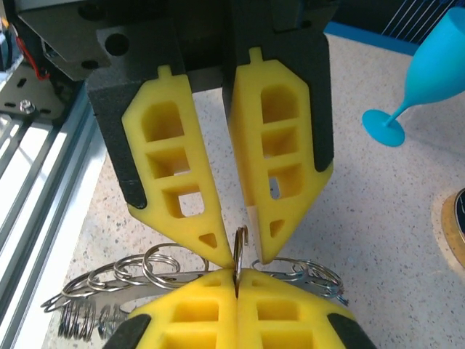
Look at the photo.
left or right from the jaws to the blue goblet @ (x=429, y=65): Right.
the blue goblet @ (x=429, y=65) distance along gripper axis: 0.287 m.
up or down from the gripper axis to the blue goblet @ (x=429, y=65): Up.
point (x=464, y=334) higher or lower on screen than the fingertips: Lower.
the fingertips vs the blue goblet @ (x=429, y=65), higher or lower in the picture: Lower.
